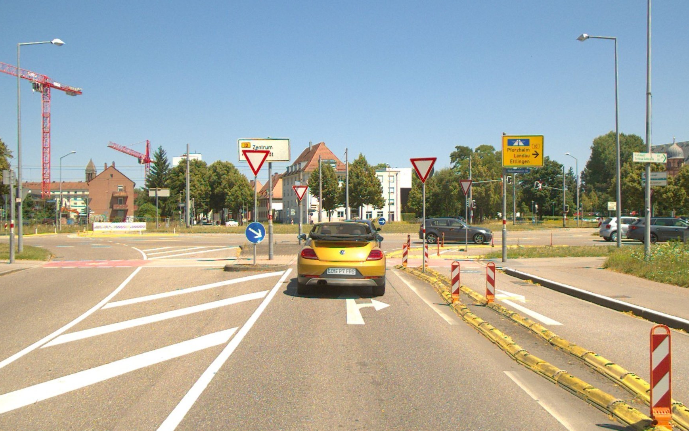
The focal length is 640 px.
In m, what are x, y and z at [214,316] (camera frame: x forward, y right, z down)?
(10.01, -2.02, 1.50)

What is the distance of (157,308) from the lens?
37.0 ft

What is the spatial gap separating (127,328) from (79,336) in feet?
2.34

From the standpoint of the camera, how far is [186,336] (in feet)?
27.5

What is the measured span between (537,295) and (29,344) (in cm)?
947

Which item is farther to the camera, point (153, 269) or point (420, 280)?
point (153, 269)

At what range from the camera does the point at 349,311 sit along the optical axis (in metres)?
10.6

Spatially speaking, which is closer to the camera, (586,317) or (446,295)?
(586,317)

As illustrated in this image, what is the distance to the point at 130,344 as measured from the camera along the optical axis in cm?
801

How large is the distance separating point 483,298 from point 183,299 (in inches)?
228

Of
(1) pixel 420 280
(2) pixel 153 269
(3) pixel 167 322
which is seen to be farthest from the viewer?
(2) pixel 153 269

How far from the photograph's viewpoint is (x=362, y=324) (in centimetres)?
942

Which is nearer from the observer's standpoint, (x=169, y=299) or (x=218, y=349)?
(x=218, y=349)

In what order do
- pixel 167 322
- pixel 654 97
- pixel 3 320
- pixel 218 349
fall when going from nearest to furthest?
pixel 218 349 → pixel 167 322 → pixel 3 320 → pixel 654 97

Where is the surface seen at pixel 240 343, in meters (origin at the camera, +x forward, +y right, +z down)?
(7.91, -1.28, 1.50)

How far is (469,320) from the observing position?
9818 millimetres

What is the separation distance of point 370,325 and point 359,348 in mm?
1670

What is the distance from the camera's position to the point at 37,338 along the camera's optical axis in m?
8.62

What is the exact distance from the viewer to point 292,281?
15.5 metres

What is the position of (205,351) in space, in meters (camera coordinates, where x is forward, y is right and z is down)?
(7.42, -1.60, 1.49)

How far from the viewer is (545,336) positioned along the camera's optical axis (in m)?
8.50

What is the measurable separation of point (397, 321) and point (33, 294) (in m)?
9.09

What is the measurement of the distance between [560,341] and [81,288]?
1161 cm
